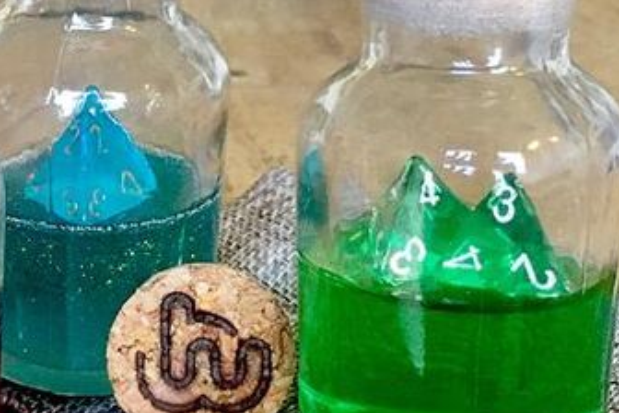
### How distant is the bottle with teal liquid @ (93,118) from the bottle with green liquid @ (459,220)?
7.3cm.

